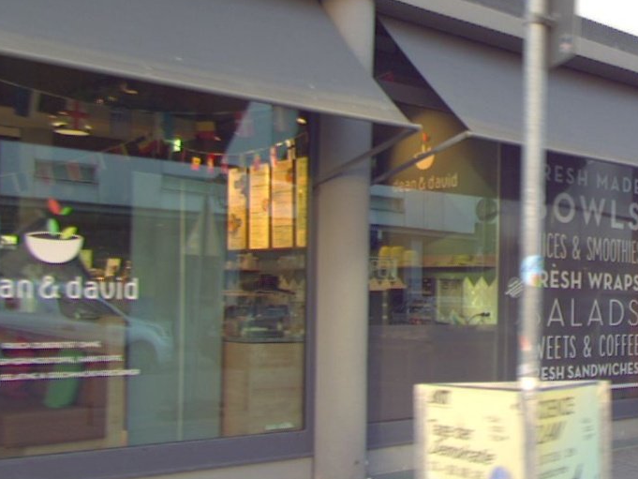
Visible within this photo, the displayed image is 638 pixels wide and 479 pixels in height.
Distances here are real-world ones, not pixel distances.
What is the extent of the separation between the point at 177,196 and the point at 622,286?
18.1 meters

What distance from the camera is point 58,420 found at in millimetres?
12149

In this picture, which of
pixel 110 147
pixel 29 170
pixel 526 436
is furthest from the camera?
pixel 29 170

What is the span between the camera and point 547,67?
294 cm

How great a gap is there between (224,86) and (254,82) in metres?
0.33

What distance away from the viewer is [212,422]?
12105 millimetres

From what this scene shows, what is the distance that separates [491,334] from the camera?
8.81 m

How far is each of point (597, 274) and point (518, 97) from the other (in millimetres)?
2487

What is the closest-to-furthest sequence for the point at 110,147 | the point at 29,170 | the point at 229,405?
the point at 110,147 → the point at 229,405 → the point at 29,170

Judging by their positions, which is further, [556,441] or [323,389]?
[556,441]

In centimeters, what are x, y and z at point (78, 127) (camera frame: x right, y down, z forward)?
(-187, -85, 814)

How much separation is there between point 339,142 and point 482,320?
2321mm

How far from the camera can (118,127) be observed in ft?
26.9

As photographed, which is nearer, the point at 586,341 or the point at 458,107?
the point at 458,107

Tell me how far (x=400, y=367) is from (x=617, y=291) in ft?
10.0

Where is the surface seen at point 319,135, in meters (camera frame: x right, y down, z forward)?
(0.03, -0.81, 7.80)

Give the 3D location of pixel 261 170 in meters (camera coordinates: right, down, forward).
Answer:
(-0.46, -0.58, 8.52)

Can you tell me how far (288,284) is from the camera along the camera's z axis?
3179cm

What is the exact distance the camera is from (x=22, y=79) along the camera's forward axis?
761 cm

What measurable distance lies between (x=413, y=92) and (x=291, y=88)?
2369 millimetres

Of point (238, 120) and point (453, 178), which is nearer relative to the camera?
point (238, 120)

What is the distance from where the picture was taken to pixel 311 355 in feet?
25.4

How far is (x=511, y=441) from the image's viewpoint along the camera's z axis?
8.85 m
